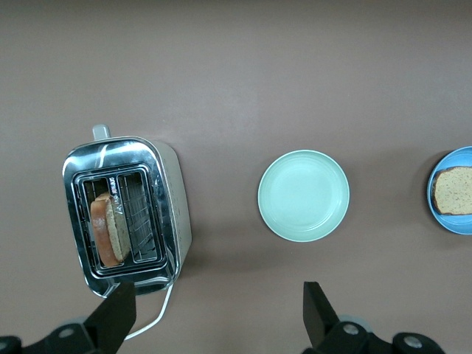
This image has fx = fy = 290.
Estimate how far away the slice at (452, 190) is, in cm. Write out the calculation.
Actual size ≈ 10.6 cm
Opposite edges: (452, 167), (452, 214)
Size in the image = 214 - 167 = 47 px
Depth = focal length * actual size / size in the image = 290 * 10.6 / 47 = 65.4 cm
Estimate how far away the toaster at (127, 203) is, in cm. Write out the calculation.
Actual size ≈ 24.2 cm
Opposite edges: (115, 138), (144, 293)
Size in the image = sqrt((144 - 115)^2 + (293 - 138)^2) = 158 px
Depth = focal length * actual size / size in the image = 290 * 24.2 / 158 = 44.4 cm
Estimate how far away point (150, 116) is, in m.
0.600
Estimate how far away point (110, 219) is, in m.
0.405
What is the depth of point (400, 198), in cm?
64.4
